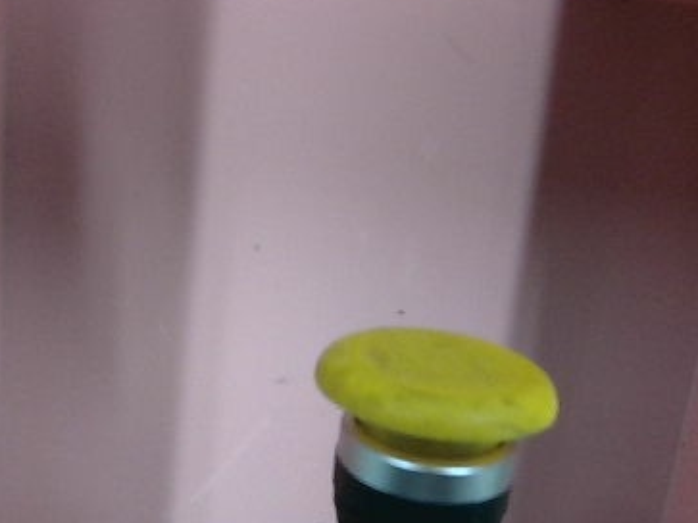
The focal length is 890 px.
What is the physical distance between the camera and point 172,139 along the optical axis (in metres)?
0.26

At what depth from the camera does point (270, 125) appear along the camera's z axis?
0.845ft

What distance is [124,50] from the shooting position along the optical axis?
24.9 centimetres

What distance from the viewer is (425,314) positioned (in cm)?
27.1

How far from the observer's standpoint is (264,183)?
0.26 m

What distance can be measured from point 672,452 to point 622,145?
10.0cm

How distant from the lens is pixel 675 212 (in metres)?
0.27

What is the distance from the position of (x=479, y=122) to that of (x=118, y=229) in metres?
0.11

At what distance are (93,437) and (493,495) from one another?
0.545 feet

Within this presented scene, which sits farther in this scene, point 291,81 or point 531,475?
point 531,475

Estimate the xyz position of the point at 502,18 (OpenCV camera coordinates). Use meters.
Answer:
(0.043, -0.069, 0.257)

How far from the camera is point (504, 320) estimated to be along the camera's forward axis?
27.3 centimetres

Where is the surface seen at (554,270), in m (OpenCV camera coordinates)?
(0.062, 0.003, 0.272)

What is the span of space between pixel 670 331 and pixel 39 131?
0.20 metres

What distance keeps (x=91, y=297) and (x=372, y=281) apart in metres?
0.08

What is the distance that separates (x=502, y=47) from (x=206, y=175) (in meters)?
0.09

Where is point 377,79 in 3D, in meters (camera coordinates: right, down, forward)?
(0.008, -0.052, 0.258)

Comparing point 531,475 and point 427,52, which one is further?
point 531,475

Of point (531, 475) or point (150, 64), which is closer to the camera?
point (150, 64)

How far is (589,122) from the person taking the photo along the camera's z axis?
0.26 m

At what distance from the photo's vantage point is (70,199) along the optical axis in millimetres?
256
